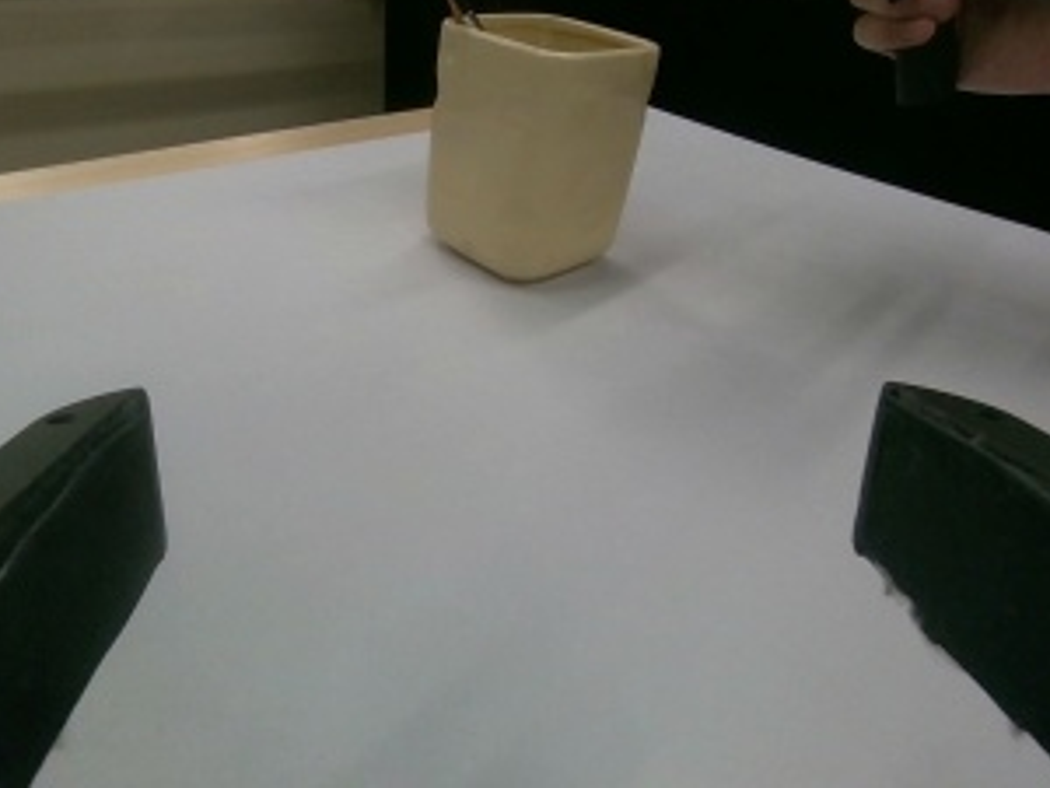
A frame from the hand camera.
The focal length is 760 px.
the cup width, estimated: 10 cm
the cup depth (from camera): 32 cm
